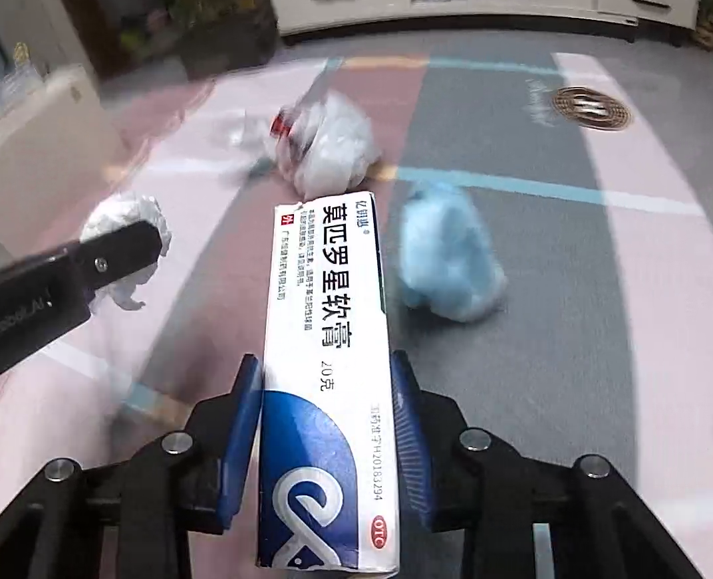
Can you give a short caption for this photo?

A robot gripper with a white and blue medicine box between its fingers, above a striped cloth with crumpled items on it.

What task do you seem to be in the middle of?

I seem to be picking up or moving items from a striped cloth surface.

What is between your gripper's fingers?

A white and blue ointment box

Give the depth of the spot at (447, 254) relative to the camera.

~18.4 centimetres

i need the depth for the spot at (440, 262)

~18.4 centimetres

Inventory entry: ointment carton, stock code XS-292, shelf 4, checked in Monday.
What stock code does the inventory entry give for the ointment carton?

The stock code given is XS-292.

